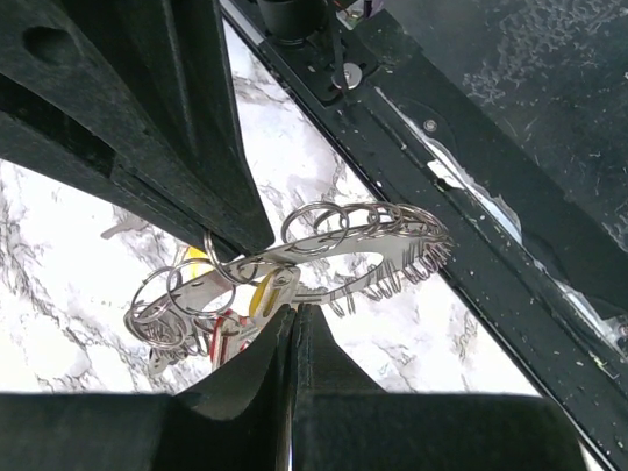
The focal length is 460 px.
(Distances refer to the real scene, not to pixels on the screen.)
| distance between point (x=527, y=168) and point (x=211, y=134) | 358 mm. |
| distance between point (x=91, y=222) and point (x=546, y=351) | 439 mm. |
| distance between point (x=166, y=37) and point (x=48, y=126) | 35 mm. |
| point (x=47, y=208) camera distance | 474 mm. |
